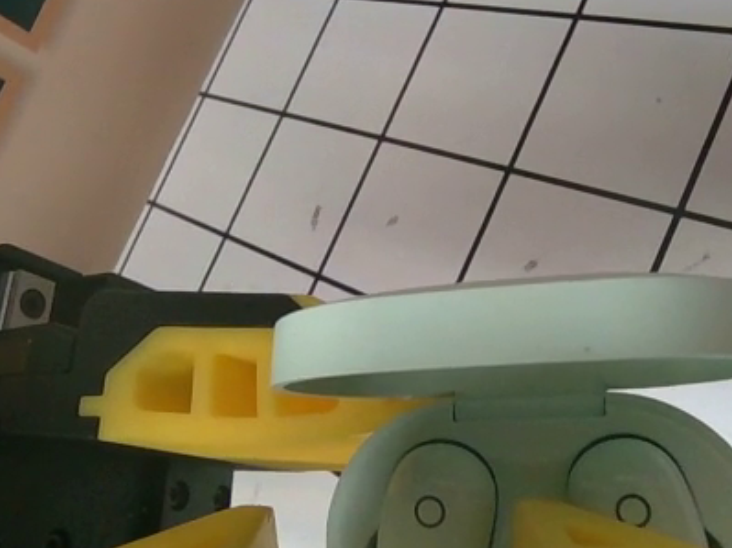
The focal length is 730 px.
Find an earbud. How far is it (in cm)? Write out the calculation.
Pixel: (437, 521)
Endpoints: (380, 516), (492, 534)
Span in the image = √((492 − 380)² + (534 − 516)²) = 113 px
Physical span ≈ 1.5 cm
Distance = focal length × physical span / span in the image = 730 × 1.5 / 113 = 9.7 cm
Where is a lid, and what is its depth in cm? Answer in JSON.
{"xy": [600, 330], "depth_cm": 6.7}
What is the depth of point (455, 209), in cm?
43.1
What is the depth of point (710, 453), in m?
0.094
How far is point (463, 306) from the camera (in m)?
0.071
